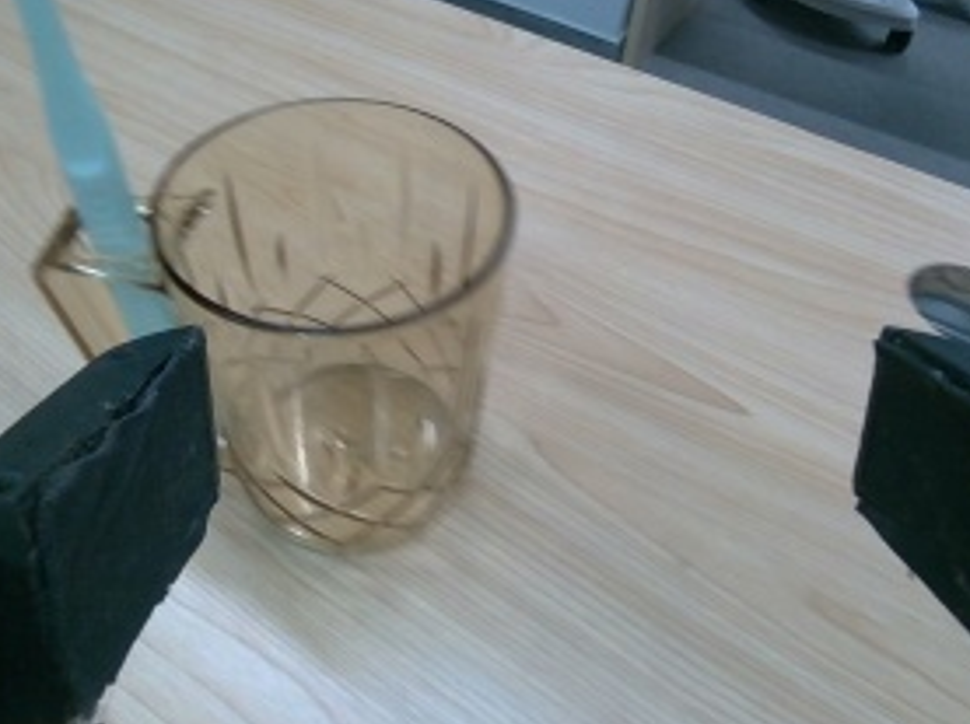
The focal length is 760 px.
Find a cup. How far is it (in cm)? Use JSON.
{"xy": [330, 211], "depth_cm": 21.3}
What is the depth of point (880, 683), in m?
0.200
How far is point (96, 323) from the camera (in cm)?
18.4
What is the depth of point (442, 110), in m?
0.369
